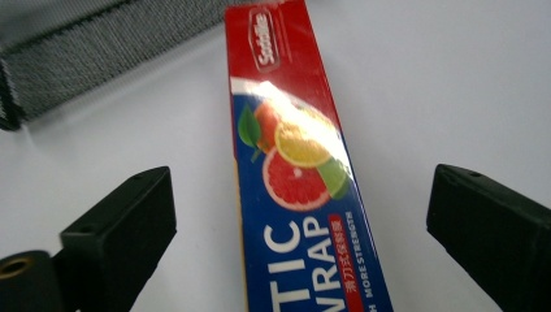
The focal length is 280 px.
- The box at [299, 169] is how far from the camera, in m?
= 0.124
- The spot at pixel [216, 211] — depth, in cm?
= 17.7
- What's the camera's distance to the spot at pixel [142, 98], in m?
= 0.221
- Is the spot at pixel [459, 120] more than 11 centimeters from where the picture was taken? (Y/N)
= Y
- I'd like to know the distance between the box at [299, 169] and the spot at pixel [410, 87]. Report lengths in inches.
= 5.5
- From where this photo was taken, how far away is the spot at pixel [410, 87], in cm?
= 21.2
